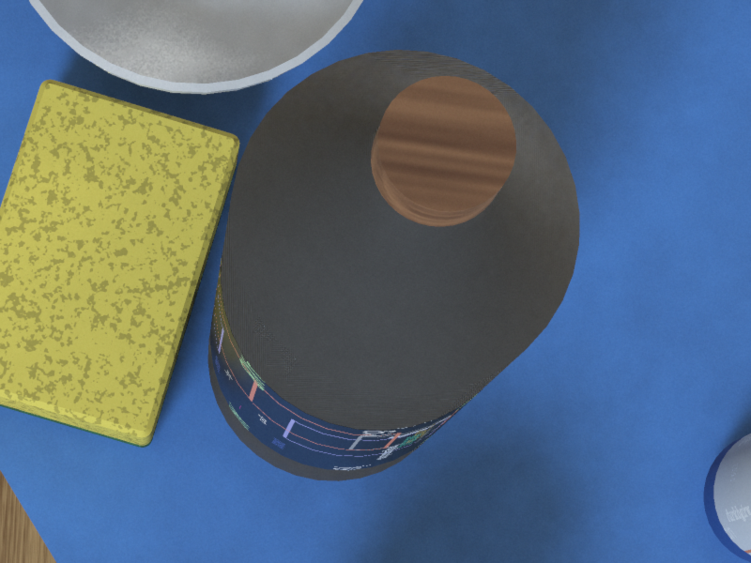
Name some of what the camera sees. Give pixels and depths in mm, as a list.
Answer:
- bottle (384,259): 503 mm

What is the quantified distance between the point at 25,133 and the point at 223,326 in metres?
0.147

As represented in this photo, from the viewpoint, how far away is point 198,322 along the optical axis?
0.774 metres

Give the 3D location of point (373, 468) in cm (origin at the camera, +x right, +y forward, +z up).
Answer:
(-0.1, 74.1, -6.3)

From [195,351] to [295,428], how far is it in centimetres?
12.6

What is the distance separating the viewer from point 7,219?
0.740 m

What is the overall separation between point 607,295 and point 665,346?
1.09 inches

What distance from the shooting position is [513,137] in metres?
0.474

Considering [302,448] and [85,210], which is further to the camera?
[85,210]

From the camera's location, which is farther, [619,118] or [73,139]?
[619,118]

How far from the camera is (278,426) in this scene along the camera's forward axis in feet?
2.201

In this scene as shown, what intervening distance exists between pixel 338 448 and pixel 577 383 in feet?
0.469

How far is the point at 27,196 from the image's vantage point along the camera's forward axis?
2.433 feet

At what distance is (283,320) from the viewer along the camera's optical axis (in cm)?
53.6

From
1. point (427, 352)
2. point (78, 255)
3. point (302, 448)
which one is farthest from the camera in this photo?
point (78, 255)

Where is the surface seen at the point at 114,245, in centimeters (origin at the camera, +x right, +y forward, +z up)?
(-8.8, 74.2, 1.2)

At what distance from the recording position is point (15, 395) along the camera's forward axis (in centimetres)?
73.0

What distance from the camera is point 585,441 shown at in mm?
780
